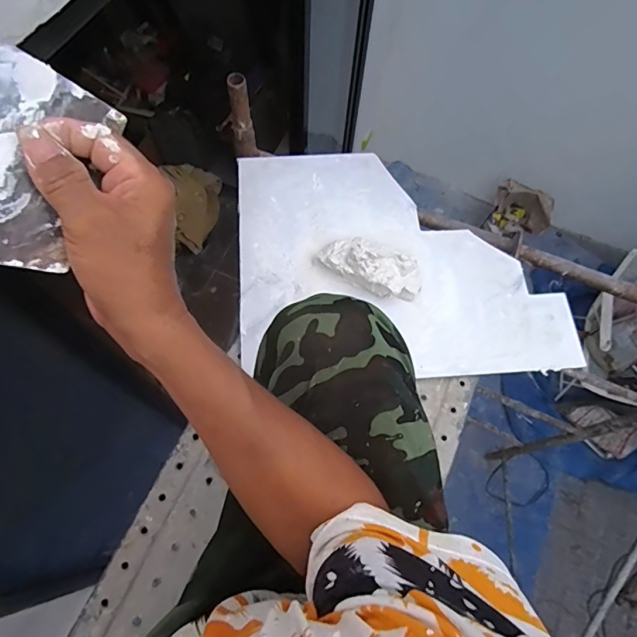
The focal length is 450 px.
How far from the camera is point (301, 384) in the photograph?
36.6 centimetres

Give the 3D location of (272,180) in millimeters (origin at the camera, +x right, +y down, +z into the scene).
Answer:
(-96, -290, 931)

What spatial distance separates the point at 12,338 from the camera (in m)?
1.221

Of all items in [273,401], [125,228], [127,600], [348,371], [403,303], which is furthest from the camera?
[403,303]

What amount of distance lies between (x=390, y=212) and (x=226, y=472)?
2.343 feet

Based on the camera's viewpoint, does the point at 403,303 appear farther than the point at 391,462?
Yes

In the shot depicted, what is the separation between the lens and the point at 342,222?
89.9 cm

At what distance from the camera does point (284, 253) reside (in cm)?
86.4

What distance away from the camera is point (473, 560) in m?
0.286

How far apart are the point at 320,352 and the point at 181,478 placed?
462 mm

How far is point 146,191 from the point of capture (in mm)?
252

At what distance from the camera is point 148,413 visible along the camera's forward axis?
5.002 feet

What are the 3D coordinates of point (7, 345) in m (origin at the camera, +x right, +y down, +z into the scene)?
(-0.862, 0.076, 1.235)

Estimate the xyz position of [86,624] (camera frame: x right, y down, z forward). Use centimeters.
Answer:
(-32.6, 43.0, 62.4)

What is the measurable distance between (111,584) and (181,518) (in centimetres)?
12.7

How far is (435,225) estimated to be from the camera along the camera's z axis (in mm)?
905

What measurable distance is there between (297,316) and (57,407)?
1.340m

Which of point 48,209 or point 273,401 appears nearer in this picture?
point 48,209

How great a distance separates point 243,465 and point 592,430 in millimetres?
1717

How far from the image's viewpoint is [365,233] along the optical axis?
2.918 feet

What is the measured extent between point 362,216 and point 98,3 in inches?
21.41

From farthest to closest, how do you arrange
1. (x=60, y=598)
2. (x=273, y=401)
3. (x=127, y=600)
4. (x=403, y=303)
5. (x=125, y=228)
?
(x=60, y=598), (x=403, y=303), (x=127, y=600), (x=273, y=401), (x=125, y=228)

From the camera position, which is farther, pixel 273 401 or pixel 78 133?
pixel 273 401
